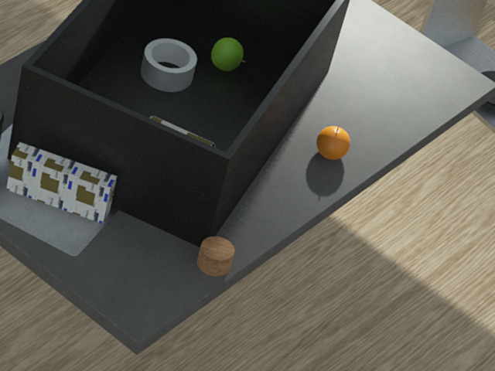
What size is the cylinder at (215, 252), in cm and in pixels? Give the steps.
Actual size: about 6.7 cm
Edge pixels: (210, 274), (220, 238)
Size in pixels = sqrt((220 - 210)^2 + (274 - 238)^2) = 37 px
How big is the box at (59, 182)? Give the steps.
Actual size: about 18.8 cm
Edge pixels: (10, 165), (111, 200)
Size in pixels = sqrt((111 - 10)^2 + (200 - 165)^2) = 107 px
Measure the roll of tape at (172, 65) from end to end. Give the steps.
Actual size: about 9.7 cm
Edge pixels: (143, 59), (193, 70)
Size in pixels = sqrt((193 - 143)^2 + (70 - 59)^2) = 51 px
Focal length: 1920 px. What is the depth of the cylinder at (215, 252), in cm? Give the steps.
Depth = focal length * actual size / size in pixels = 1920 * 6.7 / 37 = 347.7 cm
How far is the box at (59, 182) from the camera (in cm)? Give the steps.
Depth = focal length * actual size / size in pixels = 1920 * 18.8 / 107 = 337.3 cm
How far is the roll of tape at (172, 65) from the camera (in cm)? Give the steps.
Depth = focal length * actual size / size in pixels = 1920 * 9.7 / 51 = 365.2 cm
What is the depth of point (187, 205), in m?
3.344
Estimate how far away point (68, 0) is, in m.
4.915
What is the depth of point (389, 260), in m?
4.455
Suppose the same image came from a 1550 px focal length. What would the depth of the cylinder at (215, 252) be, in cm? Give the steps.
Depth = focal length * actual size / size in pixels = 1550 * 6.7 / 37 = 280.7 cm
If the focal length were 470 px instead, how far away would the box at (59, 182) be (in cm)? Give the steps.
Depth = focal length * actual size / size in pixels = 470 * 18.8 / 107 = 82.6 cm
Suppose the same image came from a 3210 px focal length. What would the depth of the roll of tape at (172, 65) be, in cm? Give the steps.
Depth = focal length * actual size / size in pixels = 3210 * 9.7 / 51 = 610.5 cm
